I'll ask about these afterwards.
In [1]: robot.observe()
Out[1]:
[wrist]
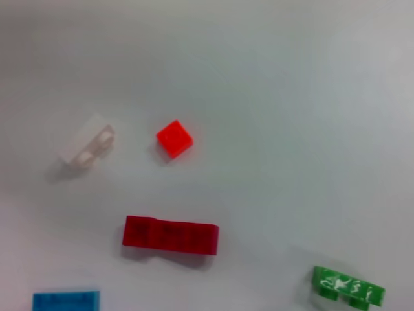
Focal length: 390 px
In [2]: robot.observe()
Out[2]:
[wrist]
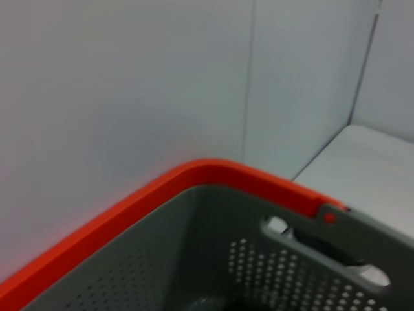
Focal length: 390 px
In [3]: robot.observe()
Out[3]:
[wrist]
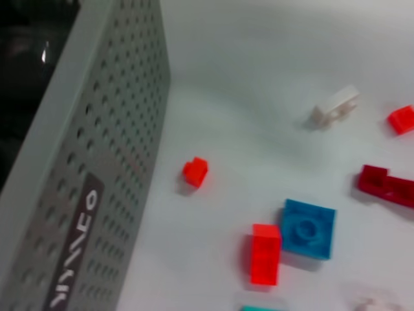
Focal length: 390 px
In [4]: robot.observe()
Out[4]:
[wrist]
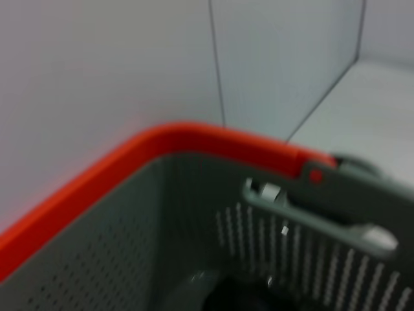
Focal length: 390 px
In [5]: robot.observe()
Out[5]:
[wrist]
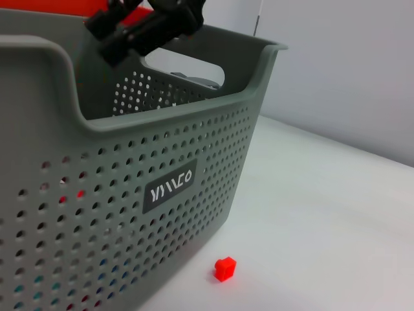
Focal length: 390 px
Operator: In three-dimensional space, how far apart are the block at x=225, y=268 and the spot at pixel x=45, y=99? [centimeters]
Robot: Roughly 23.4 centimeters in a straight line.
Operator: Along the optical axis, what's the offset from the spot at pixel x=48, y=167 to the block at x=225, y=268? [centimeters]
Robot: Roughly 16.9 centimeters farther from the camera.
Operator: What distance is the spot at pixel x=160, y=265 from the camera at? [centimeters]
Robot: I'd say 29.4 centimeters.
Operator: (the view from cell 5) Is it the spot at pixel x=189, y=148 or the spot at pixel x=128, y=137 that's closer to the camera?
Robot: Pretty sure it's the spot at pixel x=128, y=137.
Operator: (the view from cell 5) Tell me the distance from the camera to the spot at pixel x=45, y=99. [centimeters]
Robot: I'd say 15.3 centimeters.
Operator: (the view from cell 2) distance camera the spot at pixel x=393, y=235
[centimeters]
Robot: 28.8 centimeters or so.
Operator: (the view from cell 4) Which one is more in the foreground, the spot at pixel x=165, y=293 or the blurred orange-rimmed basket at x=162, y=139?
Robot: I'd say the blurred orange-rimmed basket at x=162, y=139.
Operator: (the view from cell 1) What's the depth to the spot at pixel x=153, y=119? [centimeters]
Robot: 23.4 centimeters, roughly.
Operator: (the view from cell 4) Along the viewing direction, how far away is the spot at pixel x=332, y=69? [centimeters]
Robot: About 60.3 centimeters from the camera.
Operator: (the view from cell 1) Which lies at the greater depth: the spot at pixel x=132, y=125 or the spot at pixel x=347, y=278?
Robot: It would be the spot at pixel x=132, y=125.
